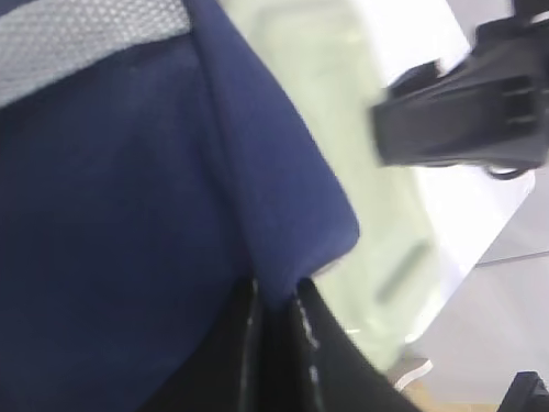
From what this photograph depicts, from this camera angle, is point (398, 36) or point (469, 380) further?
point (469, 380)

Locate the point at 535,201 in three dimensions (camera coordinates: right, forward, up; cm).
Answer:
(49.4, 104.3, 0.9)

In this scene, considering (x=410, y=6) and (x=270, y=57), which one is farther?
(x=410, y=6)

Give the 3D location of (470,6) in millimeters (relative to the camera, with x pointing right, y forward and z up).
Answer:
(330, 904, 337)

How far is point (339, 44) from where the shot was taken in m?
0.585

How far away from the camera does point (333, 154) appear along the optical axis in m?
0.536

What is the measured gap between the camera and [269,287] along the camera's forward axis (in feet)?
0.363

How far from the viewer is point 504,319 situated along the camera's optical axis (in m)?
1.252

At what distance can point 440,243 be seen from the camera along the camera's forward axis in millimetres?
613

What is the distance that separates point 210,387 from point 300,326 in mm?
23

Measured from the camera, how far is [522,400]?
2.093 ft

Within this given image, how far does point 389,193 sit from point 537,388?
0.298 metres

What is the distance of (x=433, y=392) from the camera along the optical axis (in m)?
1.556

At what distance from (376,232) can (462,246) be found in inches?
5.82

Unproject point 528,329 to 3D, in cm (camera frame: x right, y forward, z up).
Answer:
(55.7, 122.4, -26.8)

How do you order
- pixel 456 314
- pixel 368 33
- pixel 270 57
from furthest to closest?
pixel 456 314
pixel 368 33
pixel 270 57

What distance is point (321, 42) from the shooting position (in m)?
0.566

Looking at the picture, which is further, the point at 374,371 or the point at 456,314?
the point at 456,314

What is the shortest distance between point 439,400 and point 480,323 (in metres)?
0.357

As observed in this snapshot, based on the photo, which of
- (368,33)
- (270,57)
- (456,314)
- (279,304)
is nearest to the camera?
(279,304)

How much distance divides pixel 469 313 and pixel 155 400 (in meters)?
1.346

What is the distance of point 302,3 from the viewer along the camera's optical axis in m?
0.562

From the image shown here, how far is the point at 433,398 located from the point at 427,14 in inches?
46.43
